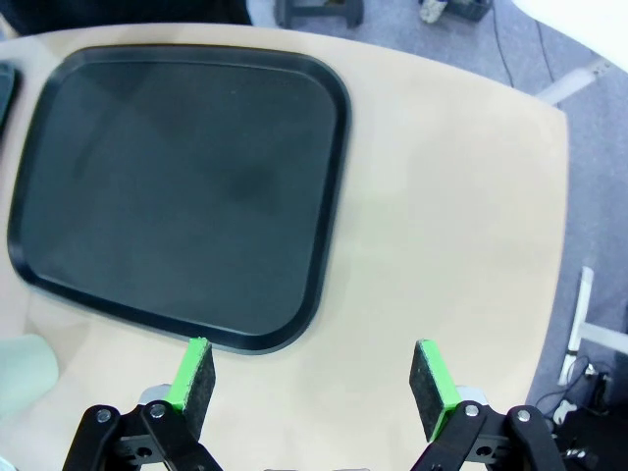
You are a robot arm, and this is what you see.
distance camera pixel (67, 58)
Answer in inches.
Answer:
11.2
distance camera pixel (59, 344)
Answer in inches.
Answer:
11.7
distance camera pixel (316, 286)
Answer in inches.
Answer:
11.4
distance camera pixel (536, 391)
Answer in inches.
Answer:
47.6
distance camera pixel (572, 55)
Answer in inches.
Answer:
47.7
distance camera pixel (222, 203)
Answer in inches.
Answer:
11.7
